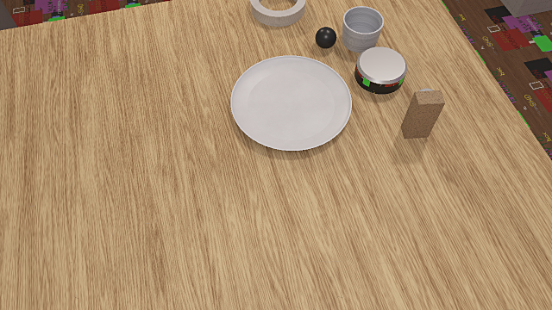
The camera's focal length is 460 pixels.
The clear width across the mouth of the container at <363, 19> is 6.6 cm.
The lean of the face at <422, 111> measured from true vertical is 0 degrees.
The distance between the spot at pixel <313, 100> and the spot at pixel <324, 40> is 11.9 cm.
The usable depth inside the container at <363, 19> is 4.5 cm.
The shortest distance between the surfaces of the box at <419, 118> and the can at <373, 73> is 6.6 cm.
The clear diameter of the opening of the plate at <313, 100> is 19.5 cm.
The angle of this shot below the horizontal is 58 degrees.
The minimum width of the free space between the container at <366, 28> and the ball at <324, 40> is 1.3 cm.
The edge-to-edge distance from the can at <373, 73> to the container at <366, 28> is 1.6 cm.
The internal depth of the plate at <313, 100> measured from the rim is 1.1 cm.
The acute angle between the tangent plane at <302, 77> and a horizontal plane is 1 degree.
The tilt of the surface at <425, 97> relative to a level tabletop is 0 degrees.
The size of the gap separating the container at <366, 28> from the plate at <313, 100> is 6.6 cm.
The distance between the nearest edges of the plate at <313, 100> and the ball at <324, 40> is 3.4 cm.
